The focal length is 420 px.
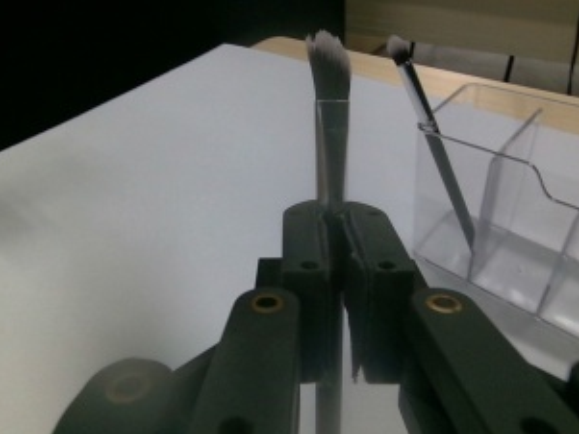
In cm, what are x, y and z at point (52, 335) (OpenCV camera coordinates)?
(-15.7, 7.9, 28.0)

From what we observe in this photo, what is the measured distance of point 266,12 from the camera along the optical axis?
1155 mm

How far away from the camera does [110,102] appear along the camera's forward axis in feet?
1.78

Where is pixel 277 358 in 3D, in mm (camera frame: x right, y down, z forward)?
(-2, 19, 57)

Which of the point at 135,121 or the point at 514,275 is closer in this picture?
the point at 514,275

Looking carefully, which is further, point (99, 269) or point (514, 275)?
point (99, 269)

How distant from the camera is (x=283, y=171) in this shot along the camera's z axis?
0.38 m

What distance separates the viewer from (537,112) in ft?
0.71

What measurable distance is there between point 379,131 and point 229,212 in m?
0.17

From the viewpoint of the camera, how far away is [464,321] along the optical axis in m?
0.06

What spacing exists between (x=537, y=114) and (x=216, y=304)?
220 millimetres

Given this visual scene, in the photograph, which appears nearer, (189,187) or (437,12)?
(189,187)

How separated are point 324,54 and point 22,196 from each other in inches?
16.70

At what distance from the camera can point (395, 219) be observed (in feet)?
1.02

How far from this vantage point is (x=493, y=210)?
0.699 ft

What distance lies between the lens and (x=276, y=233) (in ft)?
1.05

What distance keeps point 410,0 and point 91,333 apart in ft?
5.24
